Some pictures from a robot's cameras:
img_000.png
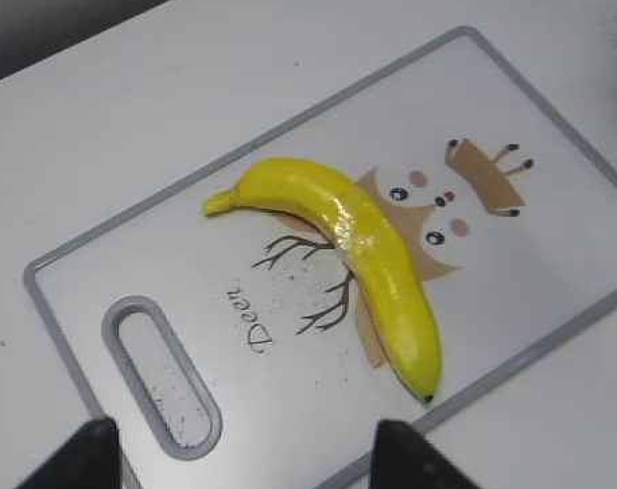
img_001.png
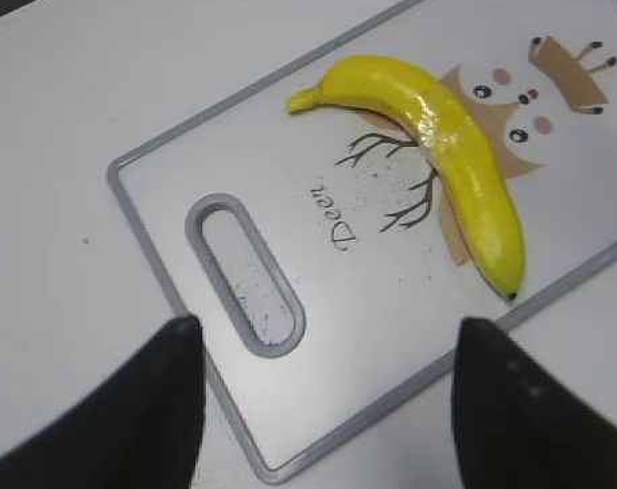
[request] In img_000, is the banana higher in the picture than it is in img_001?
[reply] no
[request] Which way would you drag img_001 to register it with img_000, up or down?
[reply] down
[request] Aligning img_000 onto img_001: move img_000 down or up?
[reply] up
